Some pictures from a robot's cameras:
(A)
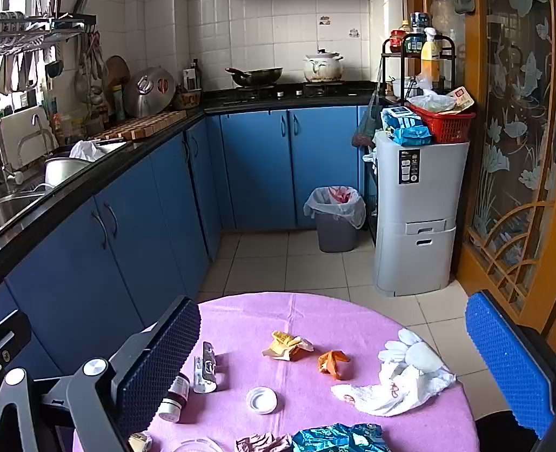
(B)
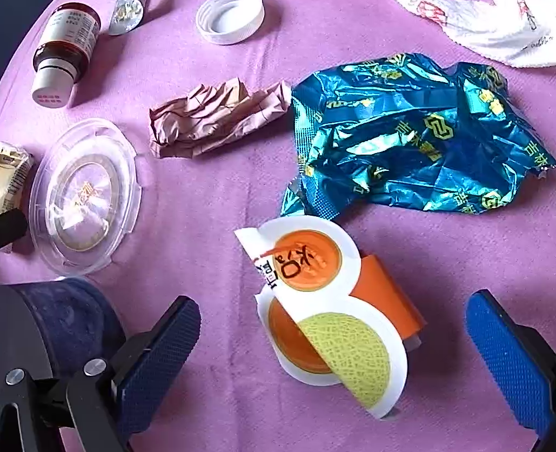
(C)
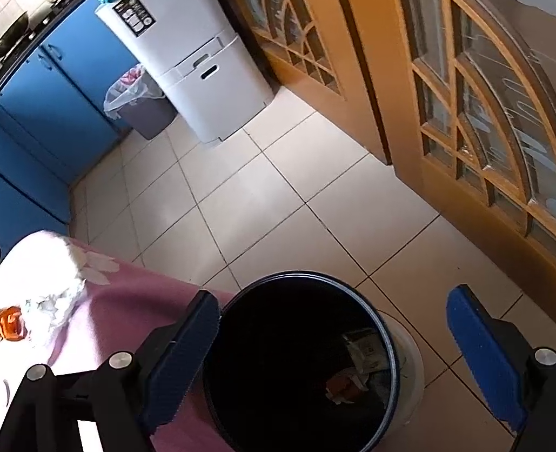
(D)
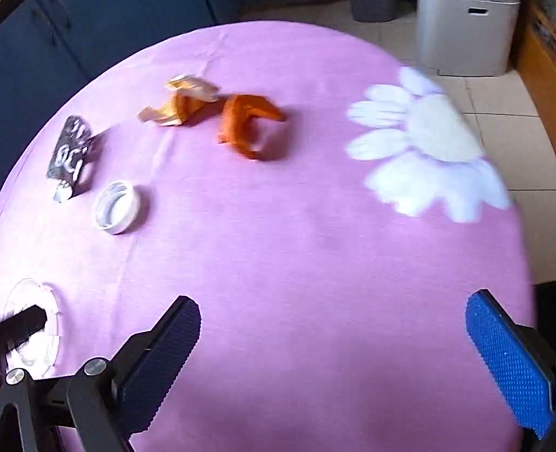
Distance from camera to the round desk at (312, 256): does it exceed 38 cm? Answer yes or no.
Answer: no
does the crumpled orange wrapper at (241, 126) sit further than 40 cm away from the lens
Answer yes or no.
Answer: no
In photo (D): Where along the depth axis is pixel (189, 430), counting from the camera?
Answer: 14.7 cm from the camera.
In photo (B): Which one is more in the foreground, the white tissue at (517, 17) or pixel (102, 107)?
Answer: The white tissue at (517, 17) is in front.
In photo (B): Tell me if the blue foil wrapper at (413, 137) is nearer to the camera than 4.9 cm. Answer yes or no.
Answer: no
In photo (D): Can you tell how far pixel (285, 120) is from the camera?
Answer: 21.8 cm from the camera.
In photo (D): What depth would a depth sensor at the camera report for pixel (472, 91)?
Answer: It's 88.4 cm away.
